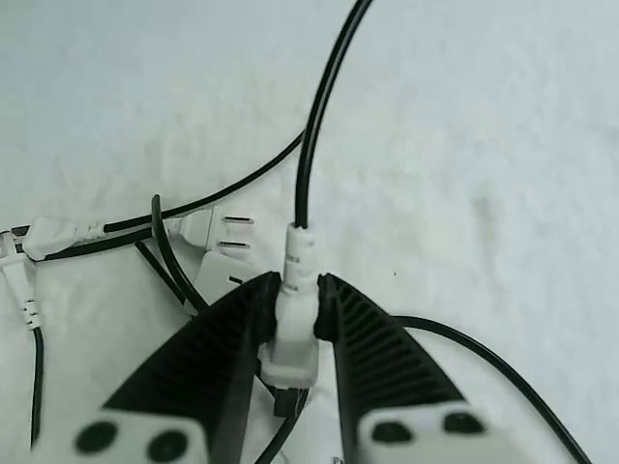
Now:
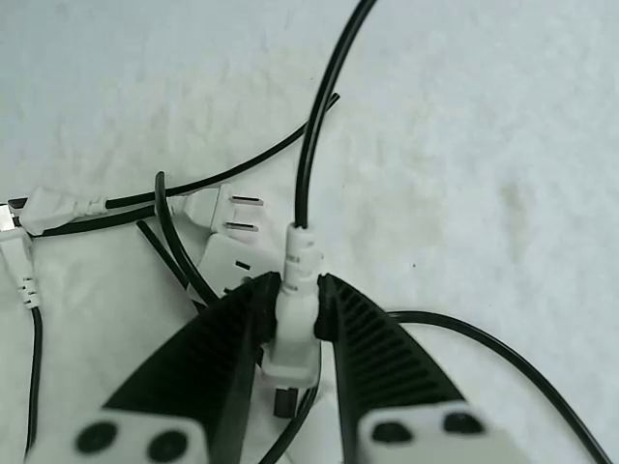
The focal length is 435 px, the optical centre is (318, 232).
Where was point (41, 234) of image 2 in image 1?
[43, 259]
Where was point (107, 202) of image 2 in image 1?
[105, 226]
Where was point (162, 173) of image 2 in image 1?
[157, 196]
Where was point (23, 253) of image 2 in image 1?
[25, 277]
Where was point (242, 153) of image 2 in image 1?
[233, 176]
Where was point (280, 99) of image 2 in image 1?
[268, 125]
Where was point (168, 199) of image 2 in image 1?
[164, 221]
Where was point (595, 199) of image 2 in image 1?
[558, 209]
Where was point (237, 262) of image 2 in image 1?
[230, 277]
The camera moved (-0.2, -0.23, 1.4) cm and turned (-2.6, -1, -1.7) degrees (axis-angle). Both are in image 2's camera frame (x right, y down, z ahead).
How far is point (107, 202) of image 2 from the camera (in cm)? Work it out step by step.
In image 1: (105, 226)
Lens distortion: small
Corrected for the turn = (105, 226) rotated by (2.6, 1, 1.7) degrees = (114, 200)
Disparity in x = 114 - 107 = 7 px, too small to triangulate
Depth ≈ 22.1 cm
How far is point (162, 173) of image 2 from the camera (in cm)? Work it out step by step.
In image 1: (157, 196)
Lens distortion: small
Corrected for the turn = (157, 196) rotated by (2.6, 1, 1.7) degrees = (166, 172)
Disparity in x = 166 - 162 = 4 px, too small to triangulate
Depth ≈ 21.3 cm
